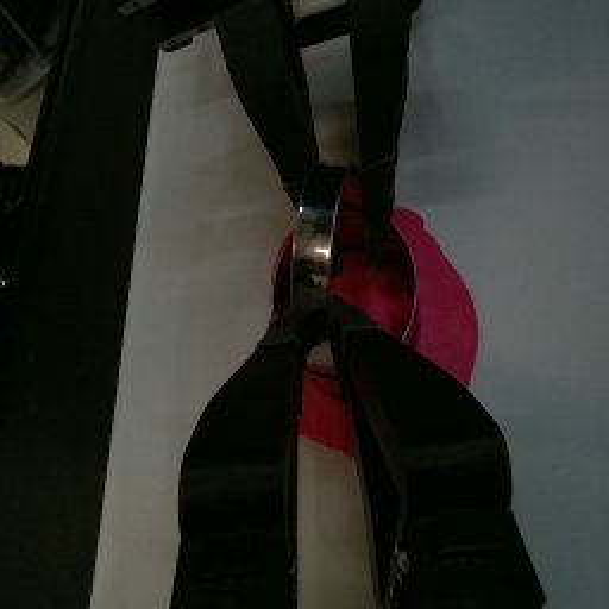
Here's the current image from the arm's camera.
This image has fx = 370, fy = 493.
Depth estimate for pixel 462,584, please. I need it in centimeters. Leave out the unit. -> 6.3
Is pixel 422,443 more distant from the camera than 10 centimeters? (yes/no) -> no
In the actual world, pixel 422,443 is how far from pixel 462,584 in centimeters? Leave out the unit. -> 1.9
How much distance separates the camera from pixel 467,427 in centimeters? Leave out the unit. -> 7.6
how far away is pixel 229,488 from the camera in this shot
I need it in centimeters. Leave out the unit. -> 7.1
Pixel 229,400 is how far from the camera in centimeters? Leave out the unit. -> 9.2
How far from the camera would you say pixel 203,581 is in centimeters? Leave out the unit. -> 6.5
